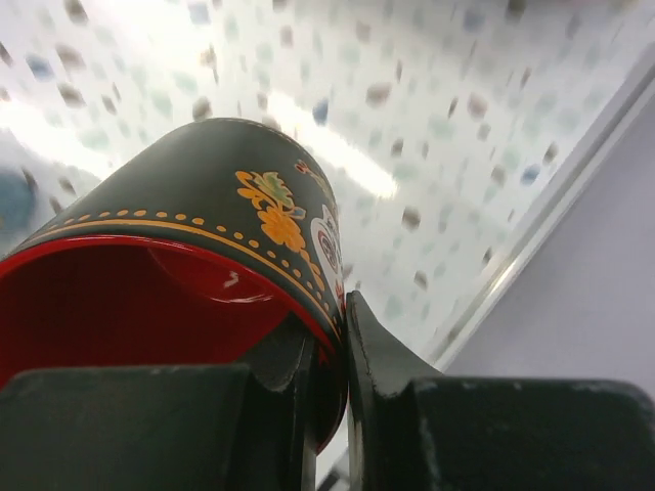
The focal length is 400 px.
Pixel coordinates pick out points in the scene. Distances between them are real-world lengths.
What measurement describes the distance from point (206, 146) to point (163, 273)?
6.8 centimetres

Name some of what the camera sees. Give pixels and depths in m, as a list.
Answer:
- dark patterned cup (205, 215): 0.100 m

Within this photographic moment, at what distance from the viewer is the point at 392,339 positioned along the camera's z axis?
0.316 feet

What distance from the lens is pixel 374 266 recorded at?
15.08 inches

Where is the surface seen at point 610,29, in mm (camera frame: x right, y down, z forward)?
(252, -204, 365)

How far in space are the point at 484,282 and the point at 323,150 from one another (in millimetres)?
200

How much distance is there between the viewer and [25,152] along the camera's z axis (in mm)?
350

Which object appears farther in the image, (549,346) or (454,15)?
(549,346)

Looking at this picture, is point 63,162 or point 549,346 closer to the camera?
point 63,162

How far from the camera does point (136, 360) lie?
152mm

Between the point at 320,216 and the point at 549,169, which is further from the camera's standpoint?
the point at 549,169

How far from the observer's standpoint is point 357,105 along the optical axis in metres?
0.362

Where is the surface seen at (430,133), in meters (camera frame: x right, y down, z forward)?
(0.087, -0.109, 0.369)

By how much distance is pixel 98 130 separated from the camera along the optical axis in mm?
352

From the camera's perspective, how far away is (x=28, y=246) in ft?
0.295

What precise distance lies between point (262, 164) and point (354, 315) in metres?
0.063

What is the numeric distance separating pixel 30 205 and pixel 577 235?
0.494 metres

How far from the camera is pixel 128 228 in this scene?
0.293 ft
